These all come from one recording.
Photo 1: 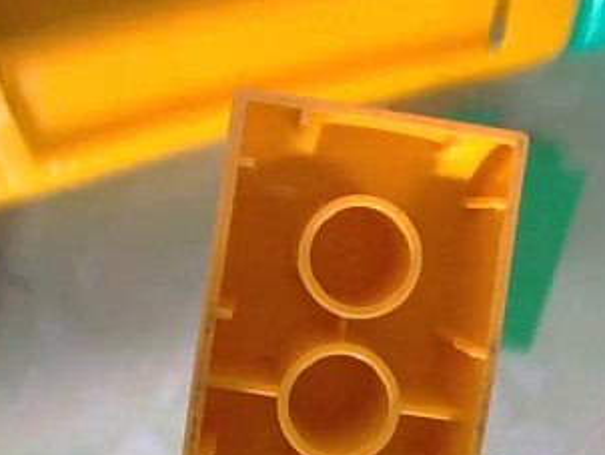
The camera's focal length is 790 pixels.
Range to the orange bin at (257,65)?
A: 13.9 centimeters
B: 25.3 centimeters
A
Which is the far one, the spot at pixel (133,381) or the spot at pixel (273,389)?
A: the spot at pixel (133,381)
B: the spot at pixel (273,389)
A
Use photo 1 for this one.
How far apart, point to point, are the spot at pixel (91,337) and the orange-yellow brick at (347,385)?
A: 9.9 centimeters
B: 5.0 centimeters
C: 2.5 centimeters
A
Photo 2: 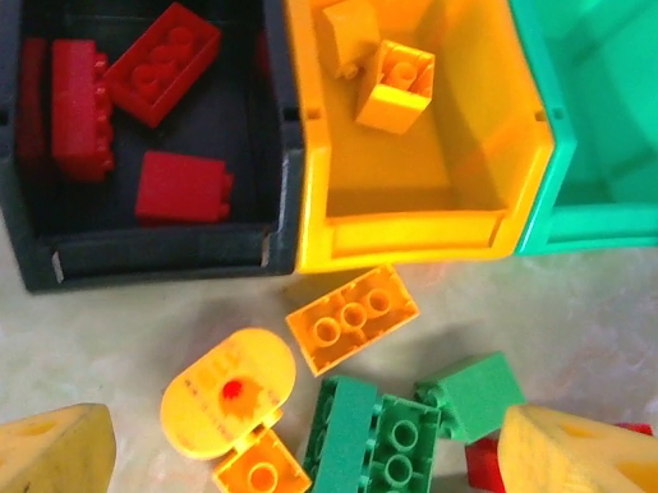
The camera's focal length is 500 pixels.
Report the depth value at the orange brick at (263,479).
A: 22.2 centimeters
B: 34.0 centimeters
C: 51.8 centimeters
A
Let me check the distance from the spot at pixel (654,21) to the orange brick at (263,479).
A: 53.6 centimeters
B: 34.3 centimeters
B
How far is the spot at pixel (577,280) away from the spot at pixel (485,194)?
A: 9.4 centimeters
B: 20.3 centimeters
A
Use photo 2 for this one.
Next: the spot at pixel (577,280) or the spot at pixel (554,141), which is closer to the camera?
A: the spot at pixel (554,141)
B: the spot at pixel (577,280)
A
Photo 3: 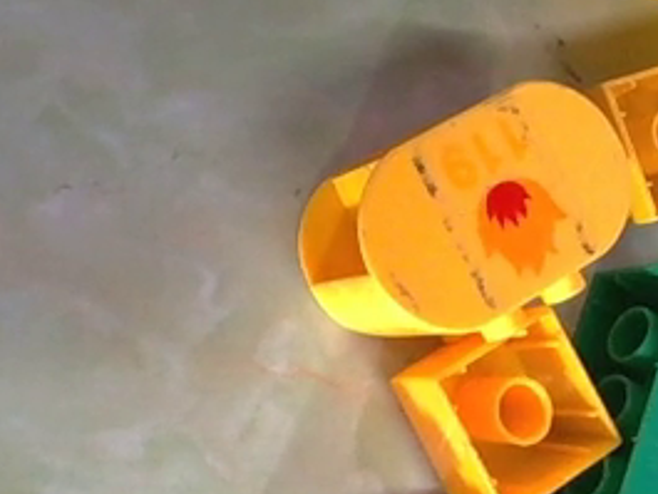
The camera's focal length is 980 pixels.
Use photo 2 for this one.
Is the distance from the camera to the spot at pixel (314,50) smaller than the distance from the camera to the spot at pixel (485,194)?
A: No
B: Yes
B
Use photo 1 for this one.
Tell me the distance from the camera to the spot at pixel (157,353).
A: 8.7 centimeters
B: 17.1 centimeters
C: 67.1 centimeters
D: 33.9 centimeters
B
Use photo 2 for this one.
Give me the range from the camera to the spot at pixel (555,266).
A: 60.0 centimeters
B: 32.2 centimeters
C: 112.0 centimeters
B
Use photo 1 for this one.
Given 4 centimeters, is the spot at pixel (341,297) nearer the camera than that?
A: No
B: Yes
A
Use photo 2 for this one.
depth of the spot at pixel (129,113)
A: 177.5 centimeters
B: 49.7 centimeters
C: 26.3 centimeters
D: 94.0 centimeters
C
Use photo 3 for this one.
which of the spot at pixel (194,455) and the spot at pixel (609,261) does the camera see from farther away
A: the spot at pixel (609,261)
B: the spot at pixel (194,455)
A
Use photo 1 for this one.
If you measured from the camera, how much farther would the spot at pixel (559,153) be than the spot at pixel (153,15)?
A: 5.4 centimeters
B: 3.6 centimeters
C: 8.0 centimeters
A
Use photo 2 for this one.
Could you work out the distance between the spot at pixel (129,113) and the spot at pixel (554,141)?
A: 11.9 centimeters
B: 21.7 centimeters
B
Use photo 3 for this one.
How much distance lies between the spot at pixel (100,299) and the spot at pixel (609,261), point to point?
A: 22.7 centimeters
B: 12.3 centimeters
B
